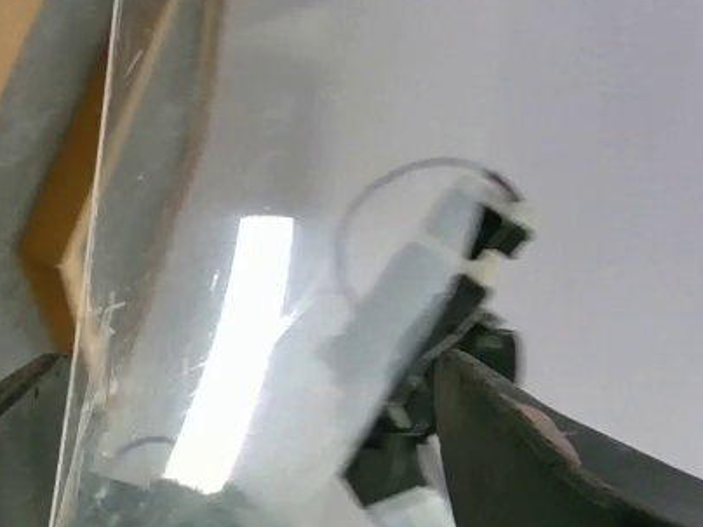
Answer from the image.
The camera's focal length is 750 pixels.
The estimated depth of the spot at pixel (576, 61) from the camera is 89 cm.
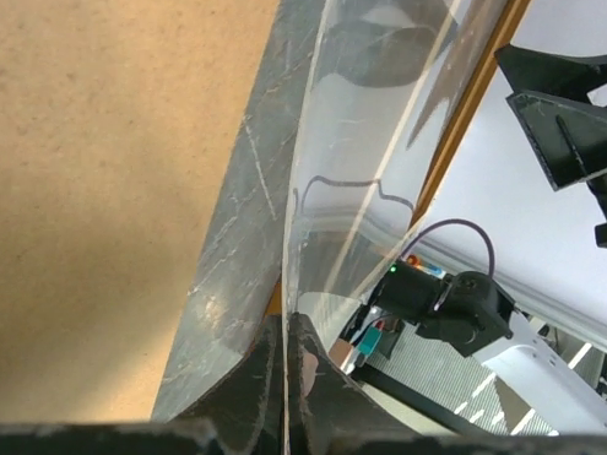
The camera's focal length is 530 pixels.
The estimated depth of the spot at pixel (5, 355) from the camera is 8 cm.
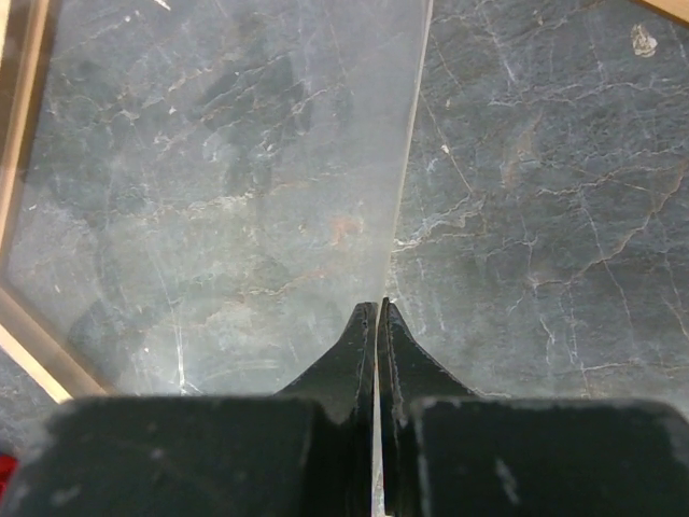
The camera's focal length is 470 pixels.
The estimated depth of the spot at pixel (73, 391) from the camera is 29 cm.
